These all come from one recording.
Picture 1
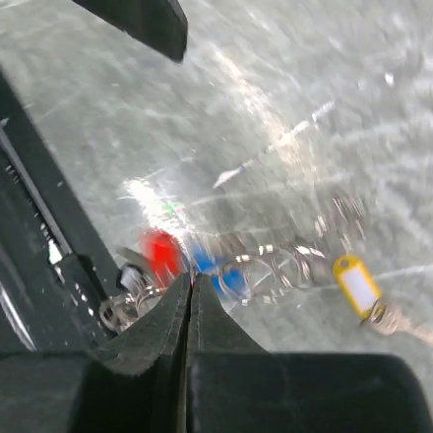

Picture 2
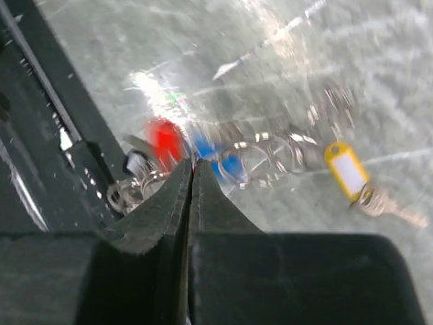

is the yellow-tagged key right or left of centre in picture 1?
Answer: right
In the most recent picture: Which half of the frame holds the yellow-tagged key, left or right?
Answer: right
